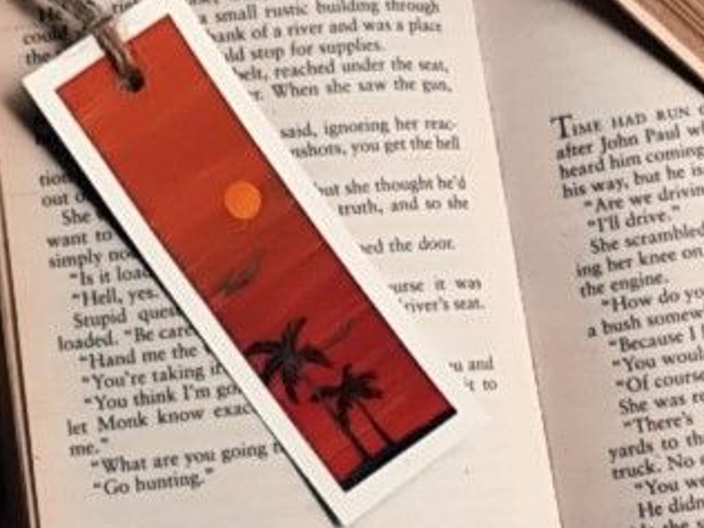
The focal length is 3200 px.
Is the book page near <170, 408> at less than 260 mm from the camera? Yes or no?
no
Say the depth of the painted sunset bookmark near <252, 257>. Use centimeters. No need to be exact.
63 cm, roughly.
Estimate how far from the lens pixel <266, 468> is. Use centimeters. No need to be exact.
62 cm, roughly.
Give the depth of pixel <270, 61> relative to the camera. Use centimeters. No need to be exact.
Estimated at 64 cm.
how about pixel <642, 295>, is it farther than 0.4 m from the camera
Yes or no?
yes
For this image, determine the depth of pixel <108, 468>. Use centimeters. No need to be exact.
Maybe 62 cm.
